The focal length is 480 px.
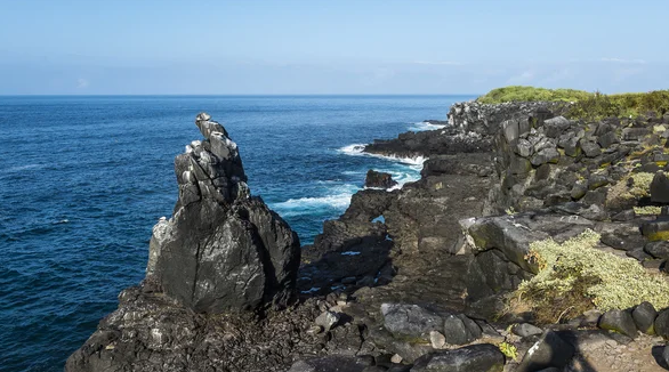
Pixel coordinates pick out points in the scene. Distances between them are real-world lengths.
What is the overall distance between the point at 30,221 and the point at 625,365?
4755 cm

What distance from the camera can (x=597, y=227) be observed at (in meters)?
17.8

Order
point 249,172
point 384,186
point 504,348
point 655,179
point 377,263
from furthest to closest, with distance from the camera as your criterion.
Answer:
point 249,172, point 384,186, point 377,263, point 655,179, point 504,348

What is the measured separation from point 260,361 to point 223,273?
12.4 ft

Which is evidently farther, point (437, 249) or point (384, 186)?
point (384, 186)

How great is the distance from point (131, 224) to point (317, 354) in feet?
104

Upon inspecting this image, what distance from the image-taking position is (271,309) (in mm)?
20240

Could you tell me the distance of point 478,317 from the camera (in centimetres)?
1619

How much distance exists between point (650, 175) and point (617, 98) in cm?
2362

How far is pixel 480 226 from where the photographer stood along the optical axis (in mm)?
19385

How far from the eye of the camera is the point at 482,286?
20146 mm

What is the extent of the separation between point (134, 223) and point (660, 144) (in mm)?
40823

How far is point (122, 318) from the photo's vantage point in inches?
758

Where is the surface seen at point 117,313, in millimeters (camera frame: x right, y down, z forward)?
(-8933, 5228, 19521)

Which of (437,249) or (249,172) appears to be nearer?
(437,249)

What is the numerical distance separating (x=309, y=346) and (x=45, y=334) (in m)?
16.2

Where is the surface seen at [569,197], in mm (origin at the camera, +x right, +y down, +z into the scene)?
(11237, 576, 22898)

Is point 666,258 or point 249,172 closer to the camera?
point 666,258

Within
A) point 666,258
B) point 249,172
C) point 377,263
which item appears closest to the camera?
point 666,258

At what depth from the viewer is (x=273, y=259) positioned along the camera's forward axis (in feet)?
67.2

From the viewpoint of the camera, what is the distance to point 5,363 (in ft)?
74.1

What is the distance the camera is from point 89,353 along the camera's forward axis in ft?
59.7

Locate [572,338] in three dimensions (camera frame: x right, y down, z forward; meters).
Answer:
(6.05, 3.88, 12.15)
